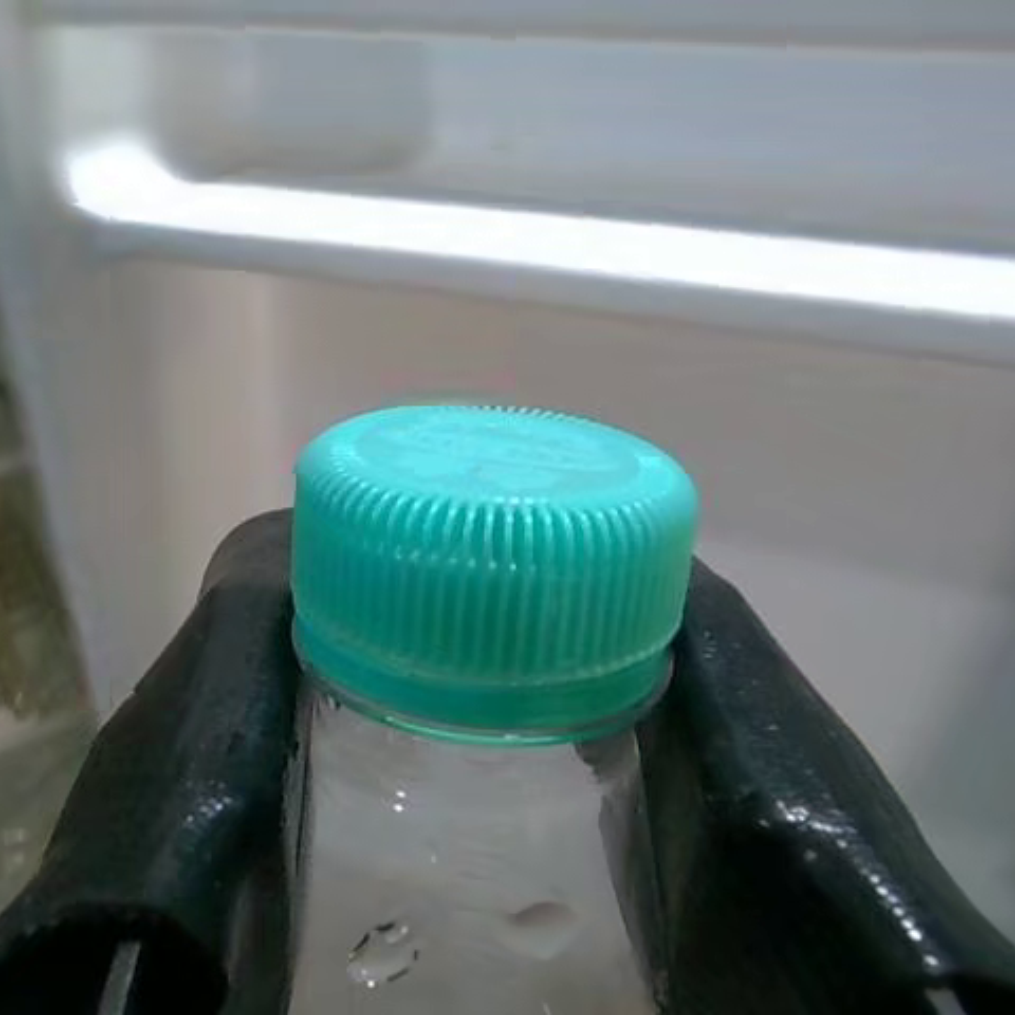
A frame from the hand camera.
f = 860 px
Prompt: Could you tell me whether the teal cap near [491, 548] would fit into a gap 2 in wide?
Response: yes

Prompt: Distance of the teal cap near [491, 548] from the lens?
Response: around 5.7 cm

